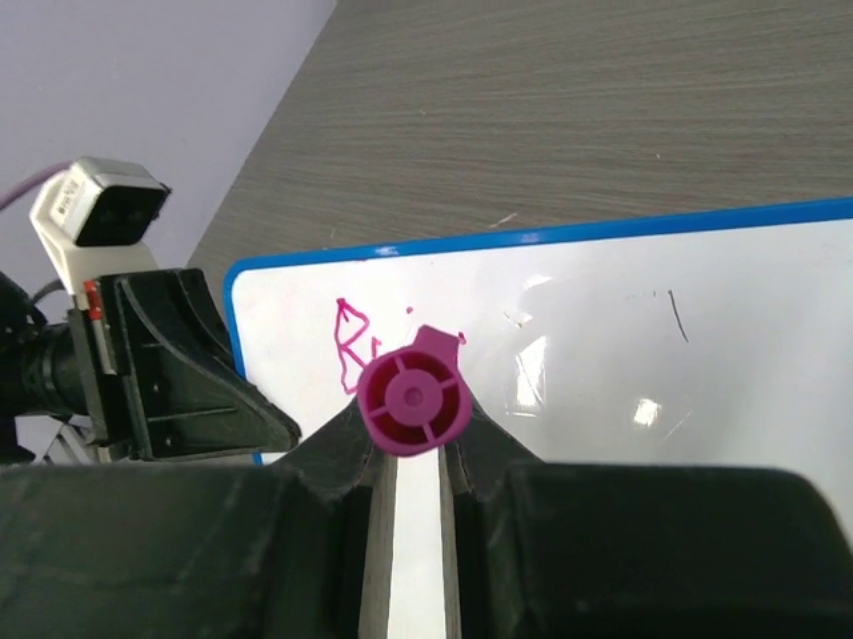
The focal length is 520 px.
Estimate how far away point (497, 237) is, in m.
0.189
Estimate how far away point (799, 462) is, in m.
0.159
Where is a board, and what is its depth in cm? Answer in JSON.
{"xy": [683, 338], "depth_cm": 16.3}
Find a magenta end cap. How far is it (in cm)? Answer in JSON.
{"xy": [416, 402], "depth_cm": 8.6}
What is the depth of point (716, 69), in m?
0.333
